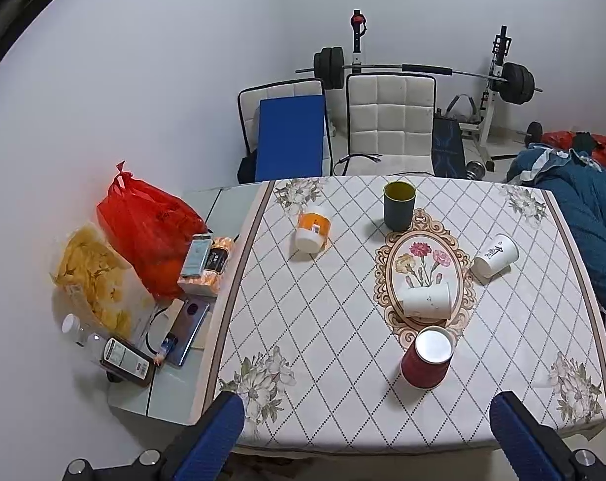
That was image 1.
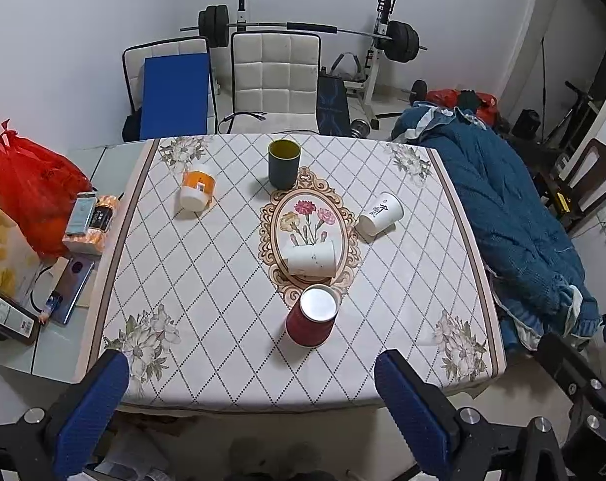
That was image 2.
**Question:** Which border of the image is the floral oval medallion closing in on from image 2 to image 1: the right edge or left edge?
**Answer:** right edge

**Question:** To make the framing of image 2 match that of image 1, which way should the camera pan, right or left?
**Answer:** left

